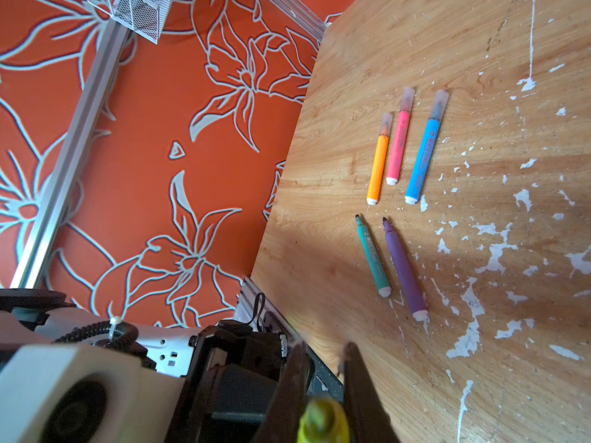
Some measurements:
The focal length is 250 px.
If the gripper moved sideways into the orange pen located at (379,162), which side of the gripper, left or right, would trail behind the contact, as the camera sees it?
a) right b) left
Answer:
b
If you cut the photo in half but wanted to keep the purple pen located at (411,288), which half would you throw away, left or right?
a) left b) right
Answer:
a
